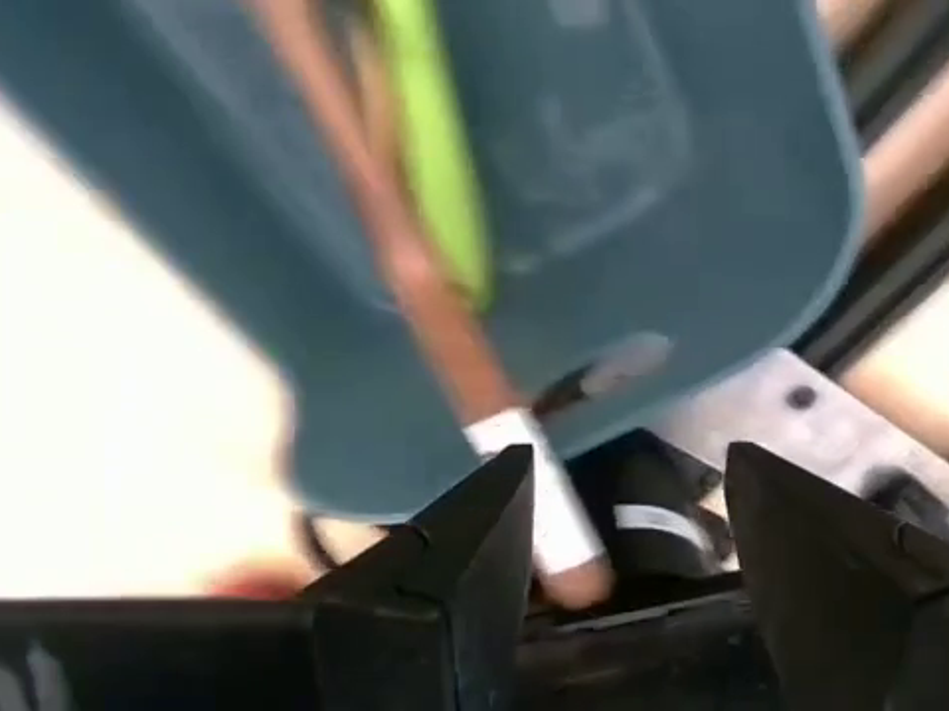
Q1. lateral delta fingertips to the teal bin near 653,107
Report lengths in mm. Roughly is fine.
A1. 14 mm to the right.

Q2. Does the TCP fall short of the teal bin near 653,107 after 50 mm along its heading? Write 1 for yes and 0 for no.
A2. 1

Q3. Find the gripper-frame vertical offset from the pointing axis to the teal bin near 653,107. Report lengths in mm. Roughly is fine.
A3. 59 mm up.

